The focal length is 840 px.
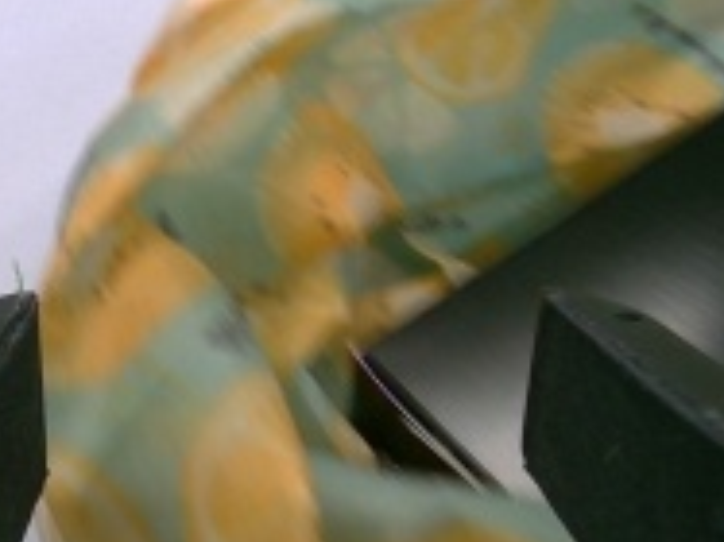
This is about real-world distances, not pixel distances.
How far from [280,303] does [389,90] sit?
55 millimetres

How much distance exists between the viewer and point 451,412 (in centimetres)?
15.2

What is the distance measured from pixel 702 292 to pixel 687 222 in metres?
0.017

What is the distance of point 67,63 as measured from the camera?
30.1 centimetres

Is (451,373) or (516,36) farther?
(516,36)

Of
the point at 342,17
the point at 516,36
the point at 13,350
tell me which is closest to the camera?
the point at 13,350

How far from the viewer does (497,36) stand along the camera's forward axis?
0.670ft

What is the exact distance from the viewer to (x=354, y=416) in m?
0.165

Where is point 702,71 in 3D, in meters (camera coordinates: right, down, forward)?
(0.085, -0.051, 0.238)

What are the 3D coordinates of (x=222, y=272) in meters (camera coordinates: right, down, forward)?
(-0.028, 0.000, 0.163)

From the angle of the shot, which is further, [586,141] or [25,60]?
[25,60]

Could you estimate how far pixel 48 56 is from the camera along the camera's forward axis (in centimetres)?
30.4

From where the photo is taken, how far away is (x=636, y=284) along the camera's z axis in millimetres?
172

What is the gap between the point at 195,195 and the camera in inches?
6.27

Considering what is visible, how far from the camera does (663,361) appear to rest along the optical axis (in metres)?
0.089

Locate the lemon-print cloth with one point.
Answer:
(253, 478)

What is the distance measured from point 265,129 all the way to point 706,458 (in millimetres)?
112
